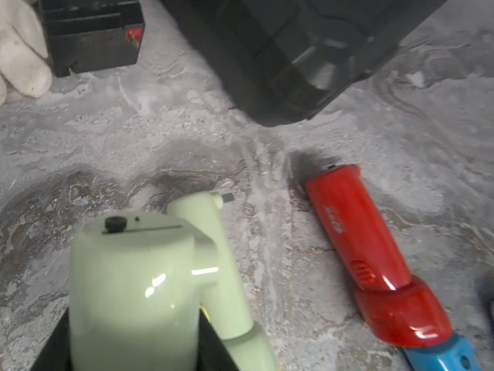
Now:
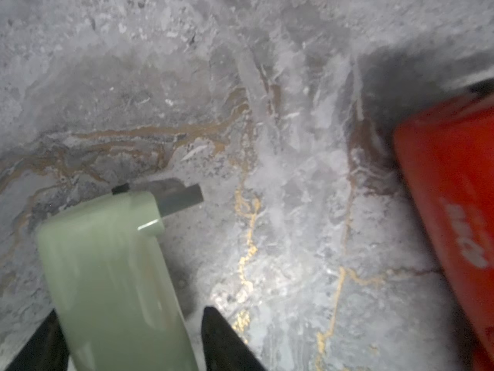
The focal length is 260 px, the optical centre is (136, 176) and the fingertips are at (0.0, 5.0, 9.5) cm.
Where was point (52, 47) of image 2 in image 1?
[165, 132]
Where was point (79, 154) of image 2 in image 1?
[174, 179]
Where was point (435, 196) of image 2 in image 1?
[323, 207]
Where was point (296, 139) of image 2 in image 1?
[267, 183]
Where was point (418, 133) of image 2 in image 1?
[313, 182]
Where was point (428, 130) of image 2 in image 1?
[315, 180]
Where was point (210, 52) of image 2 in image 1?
[230, 143]
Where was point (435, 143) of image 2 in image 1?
[318, 185]
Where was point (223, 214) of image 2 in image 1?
[239, 214]
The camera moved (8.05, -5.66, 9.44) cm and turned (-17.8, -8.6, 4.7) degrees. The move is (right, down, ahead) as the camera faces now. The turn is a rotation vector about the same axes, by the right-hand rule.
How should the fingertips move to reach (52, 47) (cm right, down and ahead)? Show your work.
In image 1: (165, 132)
Lens distortion: small
With the camera's turn undone = (165, 132) rotated by (17.8, 8.6, -4.7) degrees = (204, 34)
Shift in x = 204 - 52 = 152 px
Pixels from centre = 204 - 136 = 68 px
Depth = (focal length · move right - pixels from centre · move ahead) / shift = (260 · 8.05 - 68 · 9.44) / 152 = (2093 - 641.92) / 152 = 1451.08 / 152 = 9.5 cm
Right of the camera ≈ -3.1 cm
Down from the camera ≈ -4.4 cm
Offset = (right, down, depth) - fingertips = (-3.1, -4.4, 9.5) - (0.0, 5.0, 9.5) = (-3.1, -9.4, 0.0) cm
If I closed now, would that point be between the fingertips? no
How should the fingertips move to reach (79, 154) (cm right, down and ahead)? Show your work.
In image 1: (174, 179)
Lens distortion: small
With the camera's turn undone = (174, 179) rotated by (17.8, 8.6, -4.7) degrees = (215, 89)
Shift in x = 215 - 79 = 136 px
Pixels from centre = 215 - 136 = 79 px
Depth = (focal length · move right - pixels from centre · move ahead) / shift = (260 · 8.05 - 79 · 9.44) / 136 = (2093 - 745.76) / 136 = 1347.24 / 136 = 9.9 cm
Right of the camera = (x - centre x) · depth / focal length = (79 - 136) · 9.9 / 260 = -2.2 cm
Down from the camera = (y - centre y) · depth / focal length = (154 - 176) · 9.9 / 260 = -0.8 cm
Offset = (right, down, depth) - fingertips = (-2.2, -0.8, 9.9) - (0.0, 5.0, 9.5) = (-2.2, -5.8, 0.4) cm
If I closed now, would that point be between the fingertips? no
